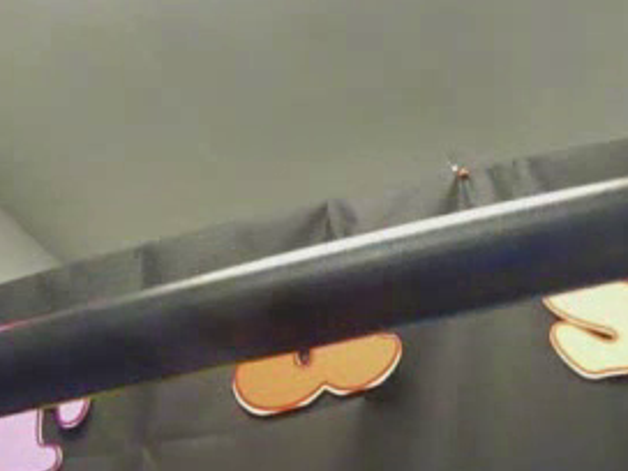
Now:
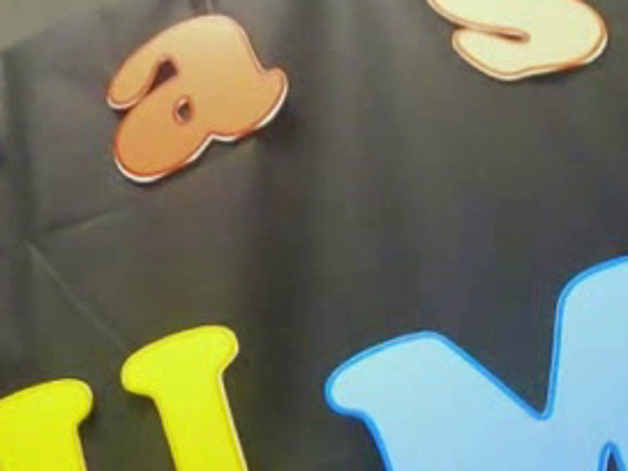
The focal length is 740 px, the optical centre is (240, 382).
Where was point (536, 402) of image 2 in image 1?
out of view
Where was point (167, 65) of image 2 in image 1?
hidden
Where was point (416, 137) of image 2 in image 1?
[504, 415]
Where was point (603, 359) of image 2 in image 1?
out of view
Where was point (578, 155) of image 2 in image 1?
out of view
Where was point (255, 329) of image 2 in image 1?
out of view
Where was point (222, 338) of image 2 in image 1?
out of view
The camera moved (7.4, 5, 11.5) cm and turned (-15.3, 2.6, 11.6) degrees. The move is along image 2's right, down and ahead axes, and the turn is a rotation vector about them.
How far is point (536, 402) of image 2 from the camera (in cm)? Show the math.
In image 1: out of view, so can't triangulate
Depth ~ 60.0 cm
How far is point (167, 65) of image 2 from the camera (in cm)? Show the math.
In image 1: hidden, so can't triangulate
Depth ~ 85.9 cm
